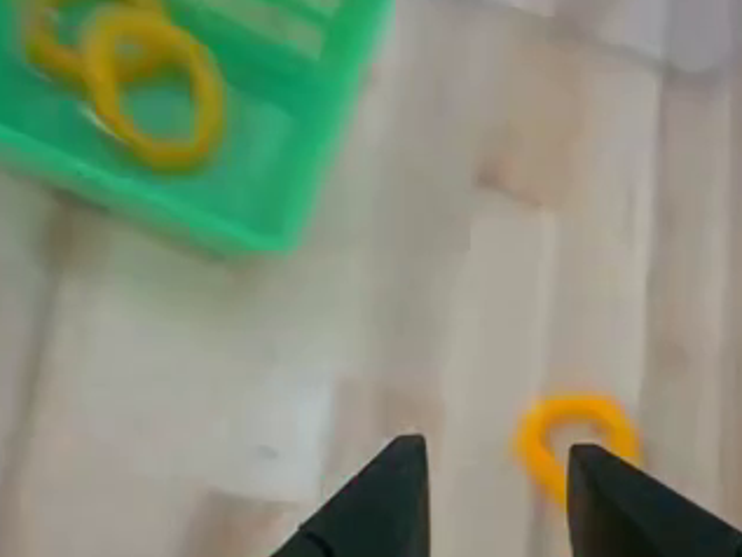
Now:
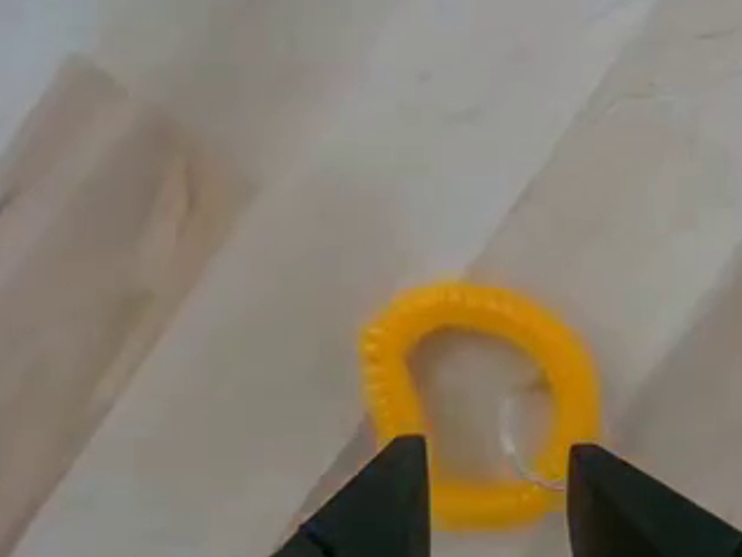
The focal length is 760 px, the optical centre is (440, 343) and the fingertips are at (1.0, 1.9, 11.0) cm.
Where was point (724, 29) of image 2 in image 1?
[590, 245]
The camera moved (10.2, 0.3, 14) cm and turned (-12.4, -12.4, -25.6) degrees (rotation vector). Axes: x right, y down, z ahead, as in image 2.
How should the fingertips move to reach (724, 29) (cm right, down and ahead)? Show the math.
Match in image 1: (590, 245)
Lens distortion: small
With the camera's turn undone = (590, 245) rotated by (12.4, 12.4, 25.6) degrees = (849, 186)
Shift in y = 186 − 29 = 157 px
Pixels from centre = 186 − 343 = -157 px
Depth = (focal length × move down − pixels from centre × move ahead) / shift = (760 × 0.3 − (-157) × 14) / 157 = (228 − (-2198)) / 157 = 2426 / 157 = 15.5 cm
Right of the camera = (x − centre x) × depth / focal length = (724 − 440) × 15.5 / 760 = 5.8 cm
Down from the camera = (y − centre y) × depth / focal length = (29 − 343) × 15.5 / 760 = -6.4 cm
From the fingertips = (right, down, depth) − fingertips = (5.8, -6.4, 15.5) − (1.0, 1.9, 11.0) = (4.8, -8.3, 4.5) cm
Between the fingers? no
